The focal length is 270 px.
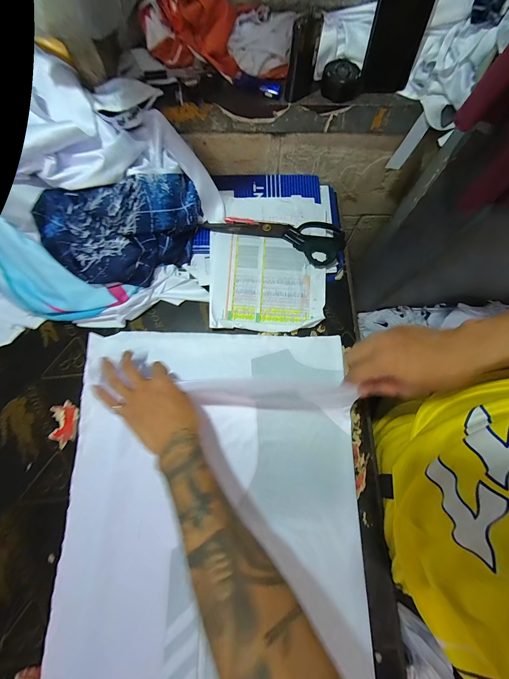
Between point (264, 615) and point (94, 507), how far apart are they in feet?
1.173

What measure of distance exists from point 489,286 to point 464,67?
79.7 cm

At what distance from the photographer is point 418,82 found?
16.82 inches

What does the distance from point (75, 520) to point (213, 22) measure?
0.764 metres

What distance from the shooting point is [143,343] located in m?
0.496

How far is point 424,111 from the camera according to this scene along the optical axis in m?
0.451

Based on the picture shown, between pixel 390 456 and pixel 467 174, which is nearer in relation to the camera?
pixel 390 456

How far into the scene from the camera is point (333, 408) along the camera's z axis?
1.513 feet

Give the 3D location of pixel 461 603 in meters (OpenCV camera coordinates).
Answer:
(0.186, 0.237, 0.239)

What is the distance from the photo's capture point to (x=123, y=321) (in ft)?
1.635

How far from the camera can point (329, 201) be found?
57.5 centimetres

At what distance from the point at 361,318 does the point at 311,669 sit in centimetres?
107.0

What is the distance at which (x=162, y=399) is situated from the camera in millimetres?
358

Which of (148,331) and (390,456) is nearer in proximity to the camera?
(390,456)

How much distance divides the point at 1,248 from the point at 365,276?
101.3cm

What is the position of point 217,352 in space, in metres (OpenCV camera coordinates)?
(-0.068, 0.023, 0.490)

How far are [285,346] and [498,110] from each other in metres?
0.454

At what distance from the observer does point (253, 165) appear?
21.55 inches

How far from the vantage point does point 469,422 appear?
0.281 m

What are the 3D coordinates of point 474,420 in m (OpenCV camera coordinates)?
(0.228, 0.084, 0.276)

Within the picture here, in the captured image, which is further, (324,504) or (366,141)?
(366,141)
